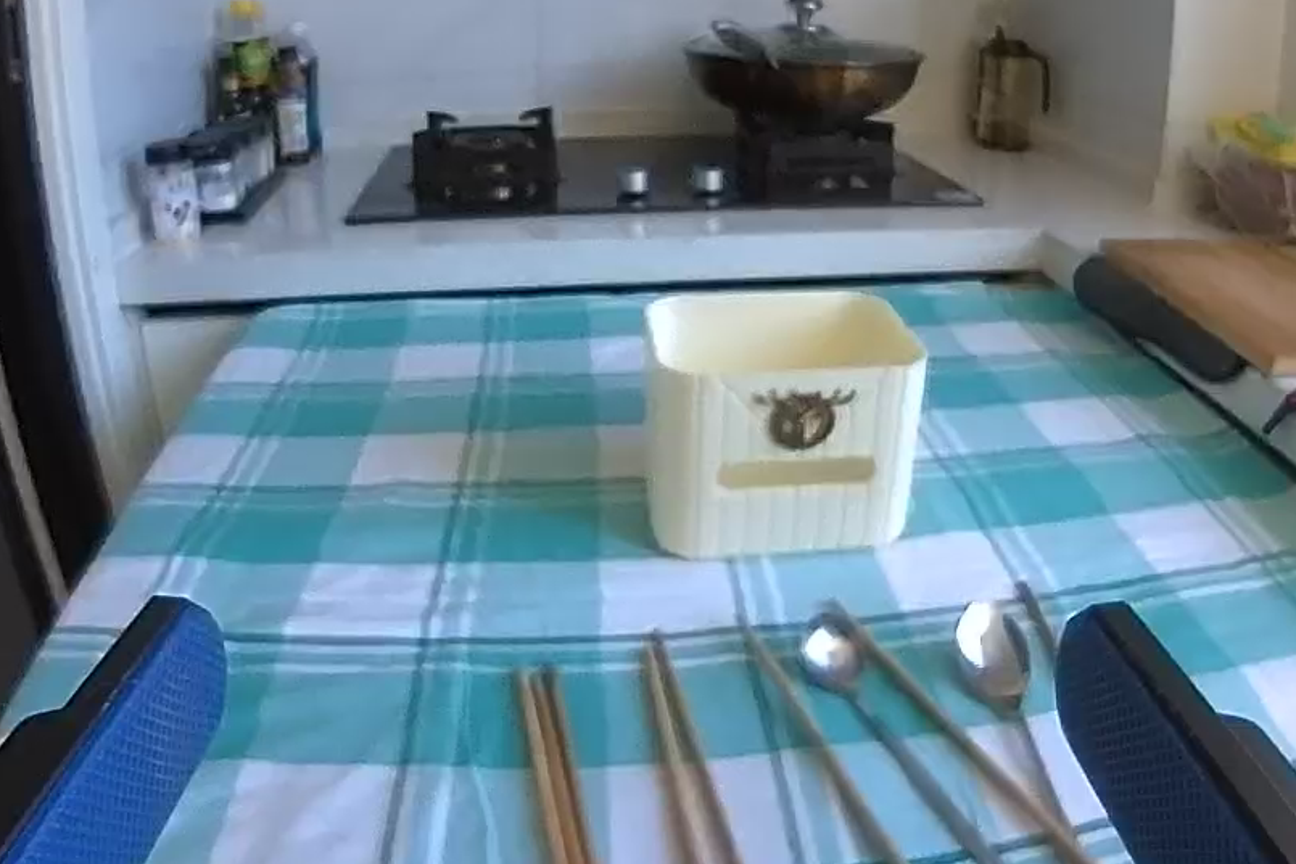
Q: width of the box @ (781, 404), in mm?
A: About 161 millimetres.
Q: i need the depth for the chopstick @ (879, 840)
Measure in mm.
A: 379 millimetres or so.
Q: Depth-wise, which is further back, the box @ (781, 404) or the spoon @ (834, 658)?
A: The box is further away.
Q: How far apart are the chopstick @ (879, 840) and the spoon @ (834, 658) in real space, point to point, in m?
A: It's about 0.116 metres.
